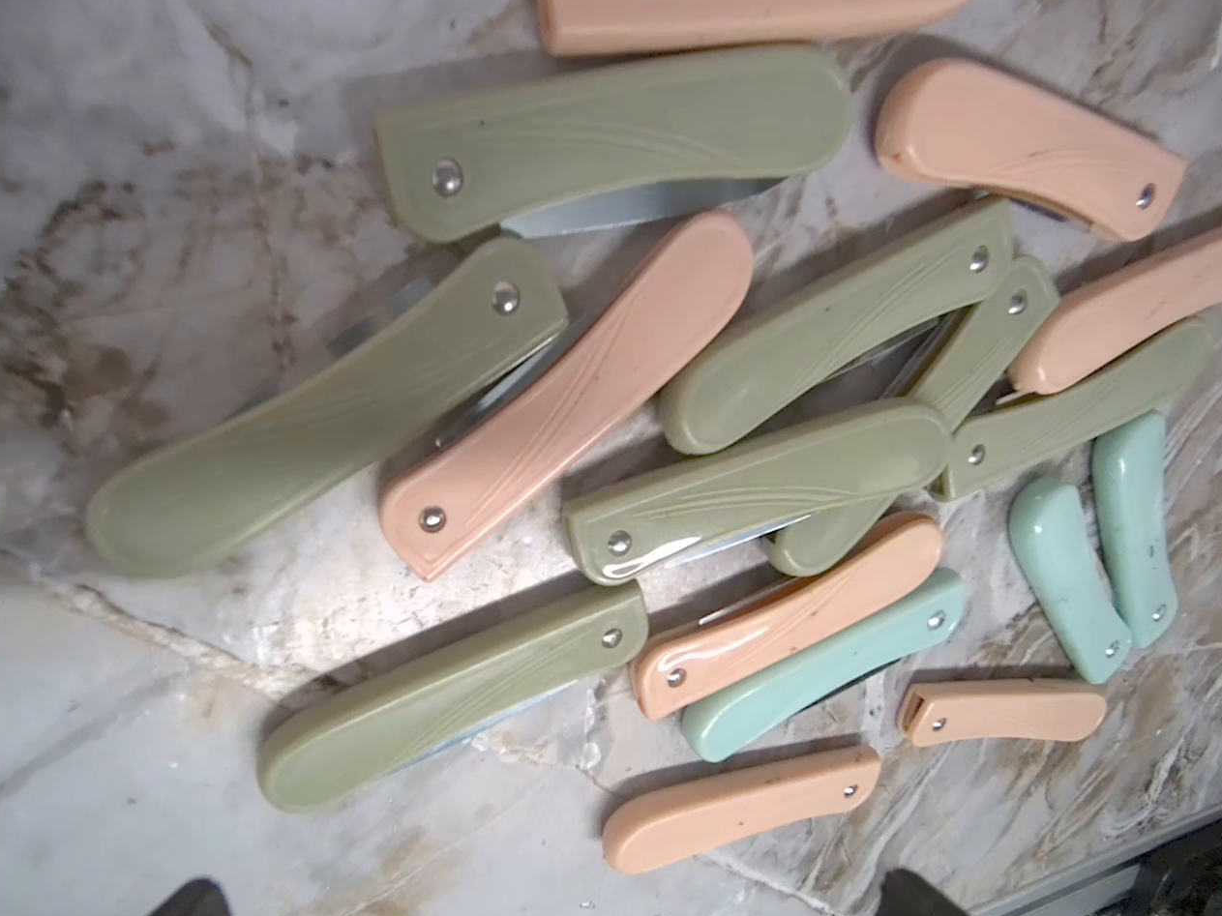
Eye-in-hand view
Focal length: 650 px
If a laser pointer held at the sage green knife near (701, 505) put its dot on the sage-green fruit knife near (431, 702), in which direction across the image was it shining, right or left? left
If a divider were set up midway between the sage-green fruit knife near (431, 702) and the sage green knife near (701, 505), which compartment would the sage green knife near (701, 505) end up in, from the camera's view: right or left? right
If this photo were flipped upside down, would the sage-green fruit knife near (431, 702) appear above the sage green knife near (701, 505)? yes
